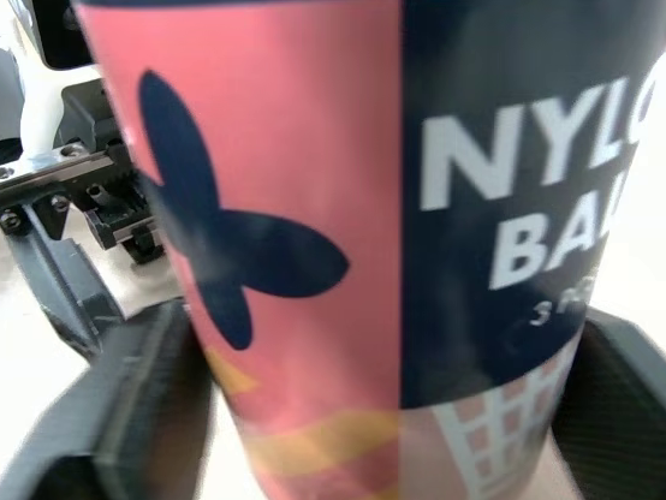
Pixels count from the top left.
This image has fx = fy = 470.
Say the depth of point 141,356. Approx. 0.065 meters.
I wonder if point 16,335 is further away from the camera than point 31,66. Yes.
In three-dimensional space, how far apart are point 558,416 and point 291,466? Approx. 0.044 meters.
Need the closer of point 558,416 and point 57,25 to the camera. Point 558,416.
